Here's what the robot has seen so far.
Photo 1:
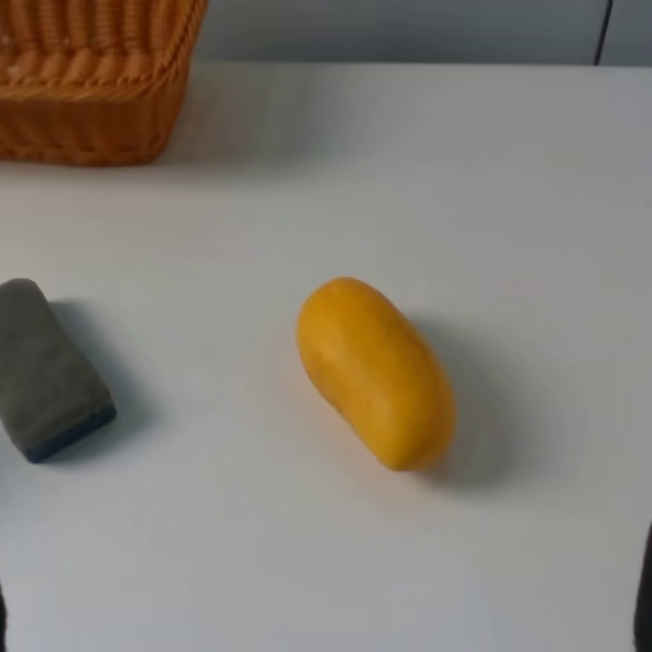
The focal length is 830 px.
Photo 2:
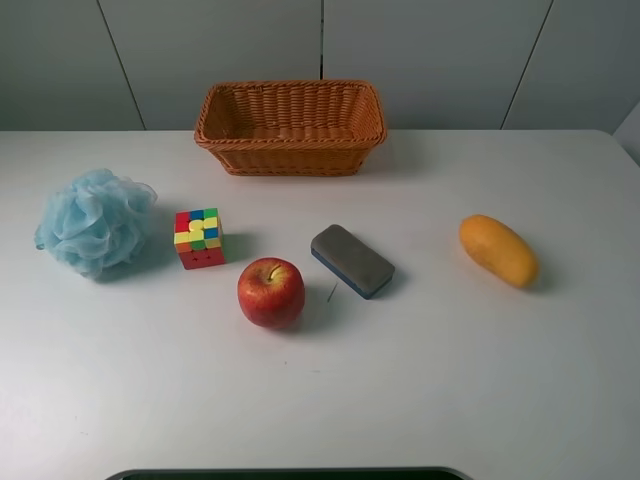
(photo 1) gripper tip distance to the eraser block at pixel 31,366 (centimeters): 35.4
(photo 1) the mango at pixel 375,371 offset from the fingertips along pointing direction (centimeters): 25.3
